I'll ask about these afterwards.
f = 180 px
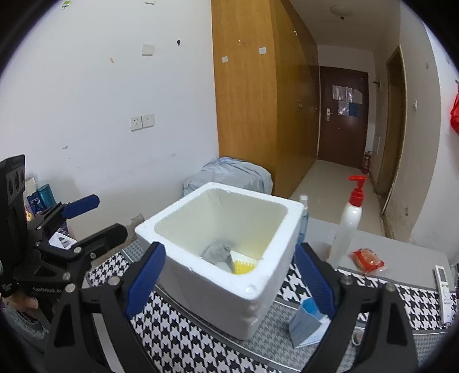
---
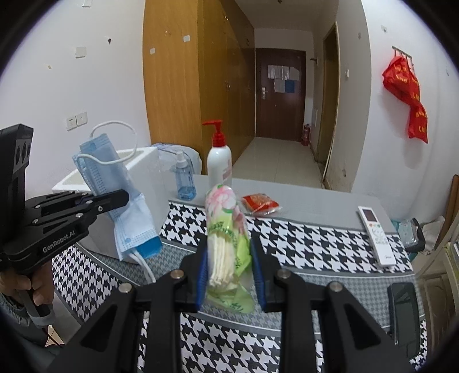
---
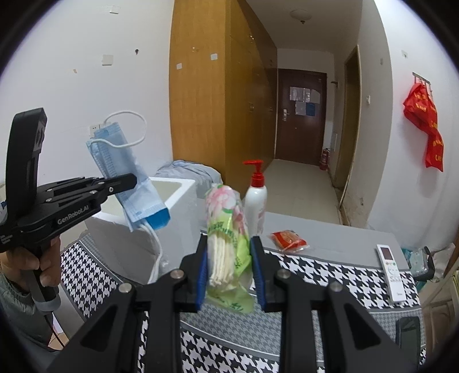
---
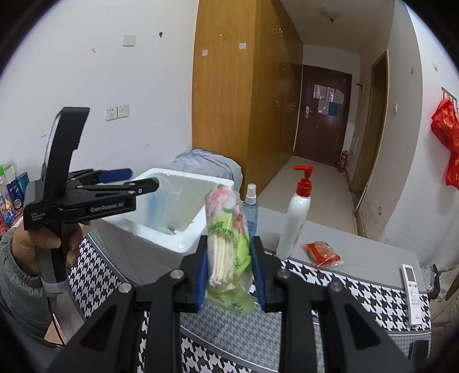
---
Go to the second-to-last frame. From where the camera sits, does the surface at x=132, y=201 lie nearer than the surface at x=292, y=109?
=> yes
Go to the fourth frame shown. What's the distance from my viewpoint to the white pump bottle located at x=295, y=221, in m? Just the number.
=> 0.297
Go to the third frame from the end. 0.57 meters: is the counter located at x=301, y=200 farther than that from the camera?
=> no
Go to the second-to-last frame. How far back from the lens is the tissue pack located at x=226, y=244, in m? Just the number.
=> 0.095
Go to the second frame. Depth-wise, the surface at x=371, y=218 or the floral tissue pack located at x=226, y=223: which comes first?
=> floral tissue pack located at x=226, y=223
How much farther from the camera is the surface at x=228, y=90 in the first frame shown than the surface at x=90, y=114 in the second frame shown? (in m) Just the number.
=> 0.469
